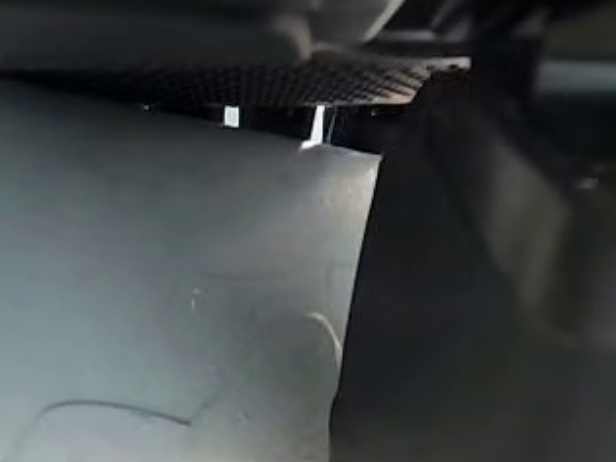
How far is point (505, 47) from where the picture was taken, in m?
0.056
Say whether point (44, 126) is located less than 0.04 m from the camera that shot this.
no
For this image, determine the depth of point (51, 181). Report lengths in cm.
6.6
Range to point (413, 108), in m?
0.064
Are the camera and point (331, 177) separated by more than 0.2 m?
no
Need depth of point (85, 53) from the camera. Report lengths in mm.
60
